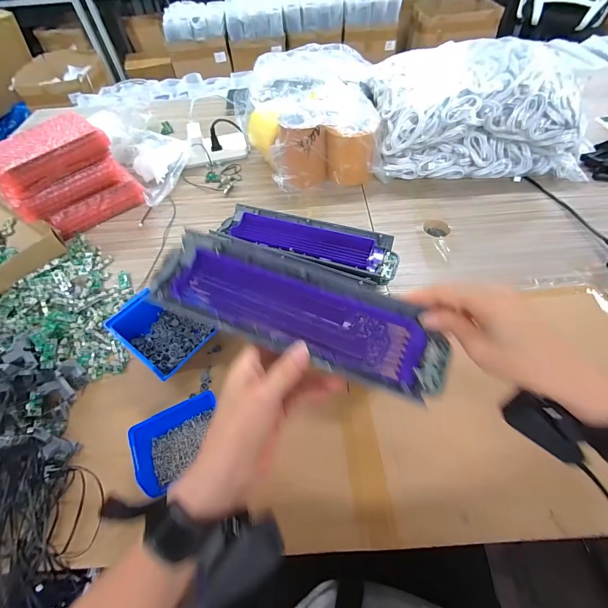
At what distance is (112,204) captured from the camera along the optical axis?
0.706 m

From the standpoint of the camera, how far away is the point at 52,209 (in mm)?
654

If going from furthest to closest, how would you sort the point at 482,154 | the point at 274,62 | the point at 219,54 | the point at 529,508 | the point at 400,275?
the point at 219,54 → the point at 274,62 → the point at 482,154 → the point at 400,275 → the point at 529,508

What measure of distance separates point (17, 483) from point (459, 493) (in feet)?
1.676

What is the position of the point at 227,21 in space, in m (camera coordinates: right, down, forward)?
(-0.512, -1.892, 2.164)

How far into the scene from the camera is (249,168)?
31.54 inches

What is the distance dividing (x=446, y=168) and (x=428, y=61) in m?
0.265

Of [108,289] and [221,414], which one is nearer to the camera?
[221,414]

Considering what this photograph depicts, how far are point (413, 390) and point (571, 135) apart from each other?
752mm

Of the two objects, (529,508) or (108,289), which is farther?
(108,289)

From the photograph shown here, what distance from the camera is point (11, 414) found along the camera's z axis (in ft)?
1.328

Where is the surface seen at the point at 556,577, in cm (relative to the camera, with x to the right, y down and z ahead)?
(49.5, 53.7, 63.3)

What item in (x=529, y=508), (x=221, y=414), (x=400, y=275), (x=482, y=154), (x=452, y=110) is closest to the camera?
(x=221, y=414)

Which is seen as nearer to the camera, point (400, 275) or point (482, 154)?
point (400, 275)

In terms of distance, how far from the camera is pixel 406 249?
2.050ft

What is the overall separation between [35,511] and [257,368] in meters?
0.327

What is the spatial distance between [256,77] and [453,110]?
55.6cm

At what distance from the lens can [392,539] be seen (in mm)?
359

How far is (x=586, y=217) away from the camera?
65.2cm

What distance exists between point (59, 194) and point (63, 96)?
1.977 meters

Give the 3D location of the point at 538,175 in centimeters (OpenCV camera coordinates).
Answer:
(53.0, -29.1, 73.0)

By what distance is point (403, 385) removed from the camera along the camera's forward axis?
26.3 cm

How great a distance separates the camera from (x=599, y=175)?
74.8 centimetres
